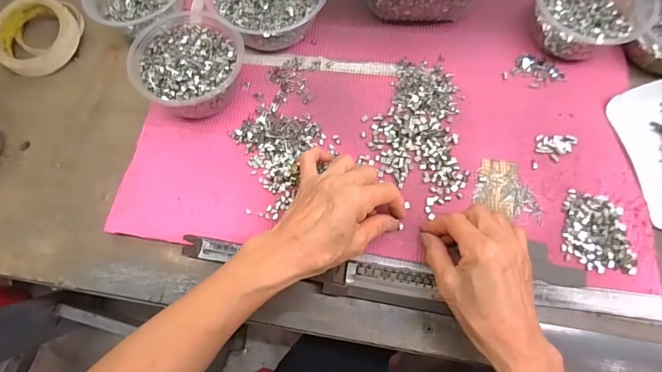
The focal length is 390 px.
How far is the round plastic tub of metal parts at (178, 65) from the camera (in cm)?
42.9
